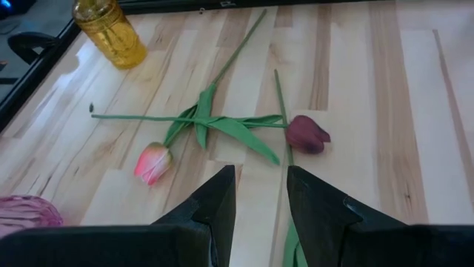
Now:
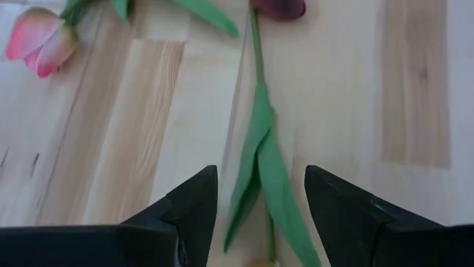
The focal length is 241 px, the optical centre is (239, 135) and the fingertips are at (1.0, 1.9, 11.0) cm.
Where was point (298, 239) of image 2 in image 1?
out of view
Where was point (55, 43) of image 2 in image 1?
[162, 163]
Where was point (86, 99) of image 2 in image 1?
[174, 202]
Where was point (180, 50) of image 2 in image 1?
[239, 170]
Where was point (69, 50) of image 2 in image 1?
[167, 167]
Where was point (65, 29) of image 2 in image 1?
[168, 154]
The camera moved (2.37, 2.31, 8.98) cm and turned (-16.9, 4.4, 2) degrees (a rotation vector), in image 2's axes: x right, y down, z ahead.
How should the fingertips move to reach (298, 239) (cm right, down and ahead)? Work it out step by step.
Match in image 1: out of view, so can't triangulate
Estimated depth: about 13.3 cm
Right of the camera = (x - centre x) * depth / focal length = (298 - 239) * 13.3 / 241 = 3.3 cm
Down from the camera = (y - centre y) * depth / focal length = (239 - 135) * 13.3 / 241 = 5.7 cm
From the fingertips = (right, down, depth) - fingertips = (3.3, 5.7, 13.3) - (1.0, 1.9, 11.0) = (2.3, 3.8, 2.3) cm
Between the fingers? no
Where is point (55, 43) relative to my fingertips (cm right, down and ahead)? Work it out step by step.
Match in image 1: (162, 163)
Lens distortion: small
Corrected for the turn = (162, 163) rotated by (16.9, -4.4, -2) degrees = (140, 94)
Parallax in x = 140 - 55 = 85 px
Pixels from centre = 140 - 239 = -99 px
Depth = (focal length * move right - pixels from centre * move ahead) / parallax = (241 * 2.37 - (-99) * 8.98) / 85 = (571.17 - (-889.02)) / 85 = 1460.19 / 85 = 17.2 cm
Right of the camera: about -13.3 cm
Down from the camera: about -6.7 cm
From the fingertips = (right, down, depth) - fingertips = (-13.3, -6.7, 17.2) - (1.0, 1.9, 11.0) = (-14.3, -8.6, 6.2) cm
Between the fingers? no
